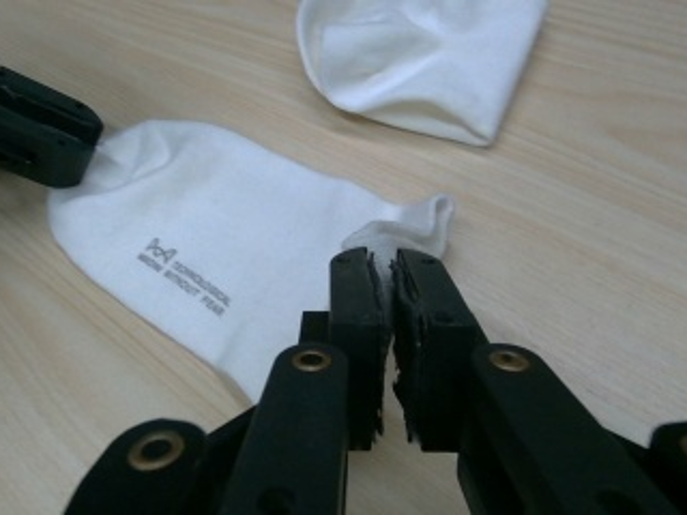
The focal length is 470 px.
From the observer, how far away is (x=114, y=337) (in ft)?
0.516

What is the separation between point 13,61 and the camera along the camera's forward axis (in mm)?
248

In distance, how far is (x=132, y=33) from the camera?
24.8cm

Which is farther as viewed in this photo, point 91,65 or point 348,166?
point 91,65

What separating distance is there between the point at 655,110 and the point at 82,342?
228 mm

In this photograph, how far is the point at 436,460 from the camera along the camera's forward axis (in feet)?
0.417

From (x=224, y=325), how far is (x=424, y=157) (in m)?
0.097

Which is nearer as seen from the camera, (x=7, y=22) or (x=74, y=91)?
(x=74, y=91)

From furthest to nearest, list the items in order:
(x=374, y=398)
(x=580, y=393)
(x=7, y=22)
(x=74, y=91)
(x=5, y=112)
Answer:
(x=7, y=22) → (x=74, y=91) → (x=5, y=112) → (x=580, y=393) → (x=374, y=398)

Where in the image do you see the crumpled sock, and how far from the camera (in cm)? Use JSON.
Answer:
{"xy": [424, 59], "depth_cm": 18.8}

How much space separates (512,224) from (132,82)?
0.189 meters

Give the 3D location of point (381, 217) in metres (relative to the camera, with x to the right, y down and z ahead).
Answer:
(0.013, -0.014, 0.167)

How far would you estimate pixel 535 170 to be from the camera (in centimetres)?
17.2

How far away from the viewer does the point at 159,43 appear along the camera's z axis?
0.240 metres

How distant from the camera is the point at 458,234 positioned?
6.36 inches

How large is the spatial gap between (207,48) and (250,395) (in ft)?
0.588

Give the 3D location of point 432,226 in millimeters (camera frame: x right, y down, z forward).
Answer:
(29, -10, 150)

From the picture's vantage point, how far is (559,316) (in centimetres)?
14.3
